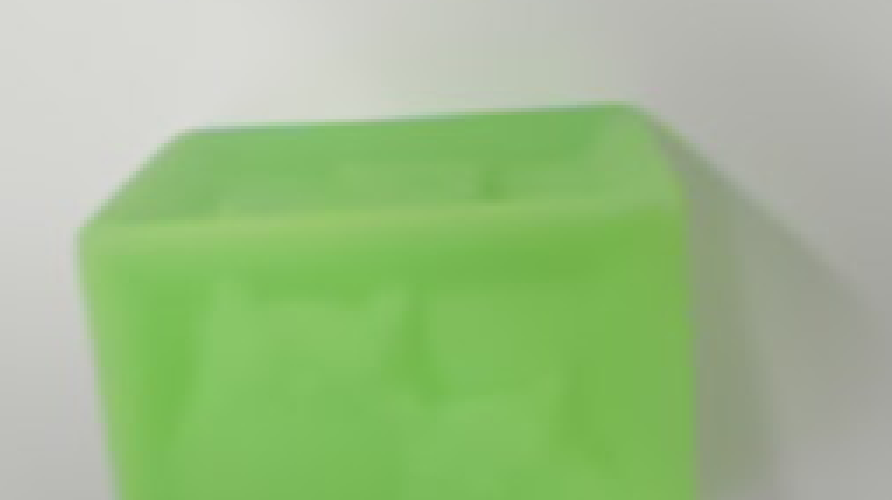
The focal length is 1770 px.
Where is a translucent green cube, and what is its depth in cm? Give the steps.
Location: (397, 375)
Endpoints: (113, 450), (689, 419)
Size in pixels = √((689 - 113)² + (450 - 419)²) = 577 px
Actual size ≈ 5.3 cm
Distance from the camera = focal length · actual size / size in pixels = 1770 · 5.3 / 577 = 16.3 cm
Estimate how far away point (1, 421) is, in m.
0.216
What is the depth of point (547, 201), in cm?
16.5
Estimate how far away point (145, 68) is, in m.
0.204
